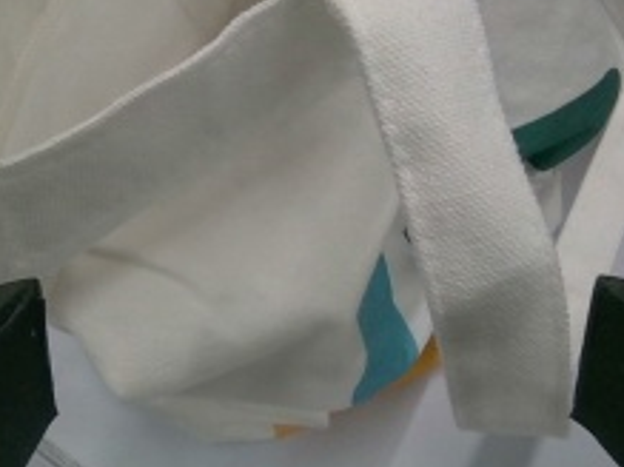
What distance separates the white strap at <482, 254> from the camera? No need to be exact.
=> Around 109mm
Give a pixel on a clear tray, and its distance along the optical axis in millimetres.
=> This image doesn't seem to have a clear tray in it.
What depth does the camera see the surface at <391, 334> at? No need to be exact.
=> Around 209mm
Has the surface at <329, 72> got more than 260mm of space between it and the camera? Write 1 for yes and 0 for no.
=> 0
